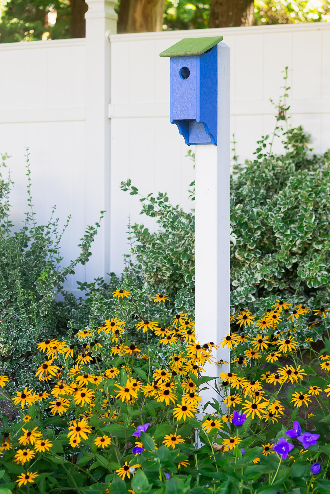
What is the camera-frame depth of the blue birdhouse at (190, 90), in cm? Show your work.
Edges: (189, 38), (189, 145)
Actual size across the line of sight ≈ 35.8 cm
Size in pixels = 145 − 38 = 107 px
Focal length ≈ 1570 px
Depth = focal length × actual size / size in pixels = 1570 × 35.8 / 107 = 525.3 cm
